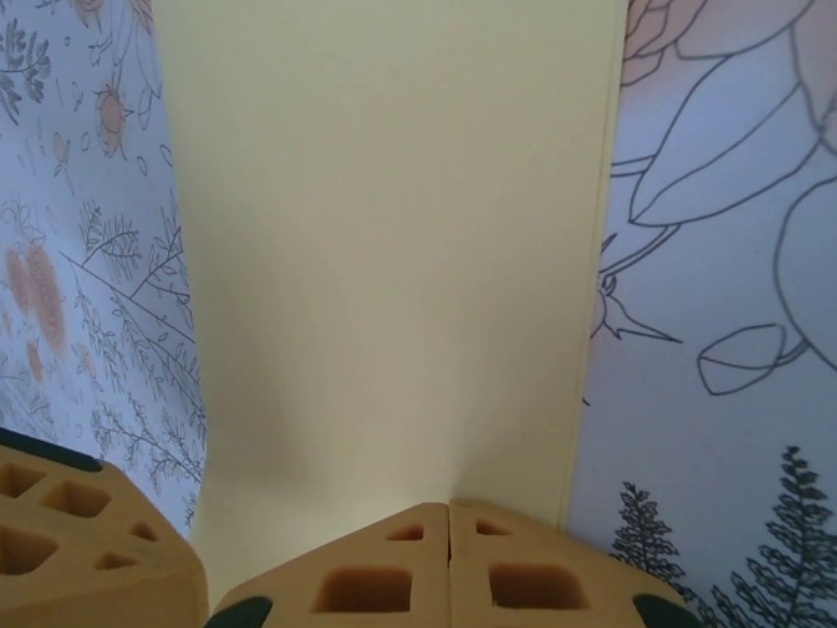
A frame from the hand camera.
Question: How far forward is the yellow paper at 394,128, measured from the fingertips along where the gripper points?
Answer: 1.8 centimeters

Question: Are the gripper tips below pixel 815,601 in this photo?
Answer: no

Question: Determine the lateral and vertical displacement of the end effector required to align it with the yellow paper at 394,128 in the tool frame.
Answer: left: 0.8 centimeters, up: 6.0 centimeters

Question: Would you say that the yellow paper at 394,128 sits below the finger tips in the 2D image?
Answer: no

